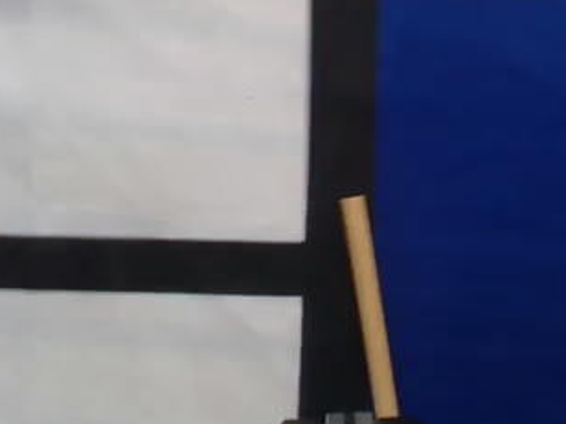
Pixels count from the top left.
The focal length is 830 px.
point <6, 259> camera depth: 33cm.
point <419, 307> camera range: 32cm.
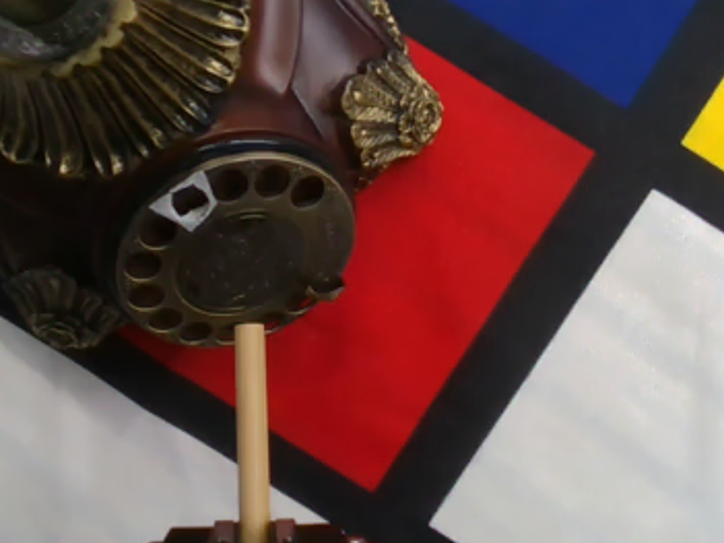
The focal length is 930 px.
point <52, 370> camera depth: 39cm.
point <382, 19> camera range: 35cm.
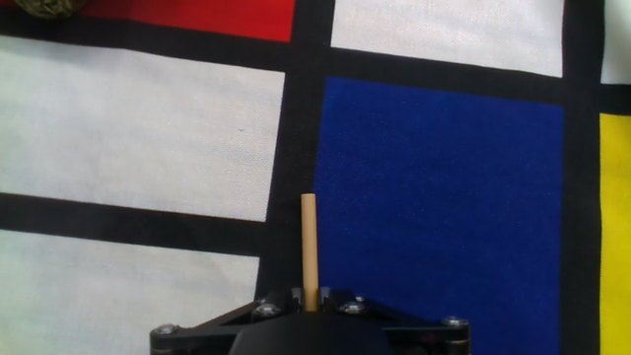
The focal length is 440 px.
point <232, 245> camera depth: 27cm.
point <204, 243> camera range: 27cm.
